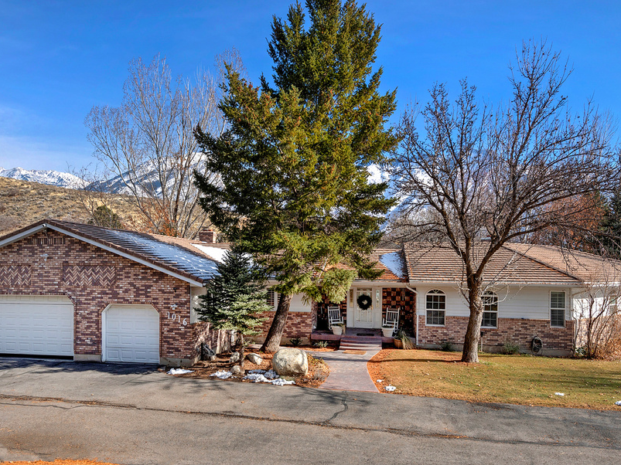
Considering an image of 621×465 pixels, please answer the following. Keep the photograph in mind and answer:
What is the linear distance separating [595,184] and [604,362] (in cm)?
807

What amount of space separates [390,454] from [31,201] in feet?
194

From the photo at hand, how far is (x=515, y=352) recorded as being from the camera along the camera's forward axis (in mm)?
17614

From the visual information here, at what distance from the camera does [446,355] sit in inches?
670

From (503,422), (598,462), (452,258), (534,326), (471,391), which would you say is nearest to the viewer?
(598,462)

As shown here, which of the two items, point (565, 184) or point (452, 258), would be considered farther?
point (452, 258)

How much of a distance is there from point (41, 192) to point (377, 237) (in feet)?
188

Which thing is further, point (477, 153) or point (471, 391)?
point (477, 153)

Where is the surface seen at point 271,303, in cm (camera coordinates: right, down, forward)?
(-176, 320, 1930)

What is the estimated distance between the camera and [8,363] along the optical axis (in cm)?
1477

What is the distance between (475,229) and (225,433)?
39.1 feet

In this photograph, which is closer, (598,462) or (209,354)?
(598,462)

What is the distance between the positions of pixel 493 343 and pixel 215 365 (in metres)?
11.5

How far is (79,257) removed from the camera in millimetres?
15196

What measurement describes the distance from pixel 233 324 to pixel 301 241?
364 cm

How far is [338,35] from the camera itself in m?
14.9

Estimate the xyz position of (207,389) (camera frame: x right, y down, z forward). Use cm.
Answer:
(-290, 443, 1207)

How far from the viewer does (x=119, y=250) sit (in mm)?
14469

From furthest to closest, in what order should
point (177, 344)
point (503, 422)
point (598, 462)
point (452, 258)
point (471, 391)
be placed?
point (452, 258), point (177, 344), point (471, 391), point (503, 422), point (598, 462)

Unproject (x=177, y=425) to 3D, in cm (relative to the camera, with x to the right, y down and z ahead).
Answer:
(-290, 421, 933)

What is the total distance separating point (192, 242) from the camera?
889 inches

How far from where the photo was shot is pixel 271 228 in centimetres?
1422

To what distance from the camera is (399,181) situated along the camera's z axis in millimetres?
15164
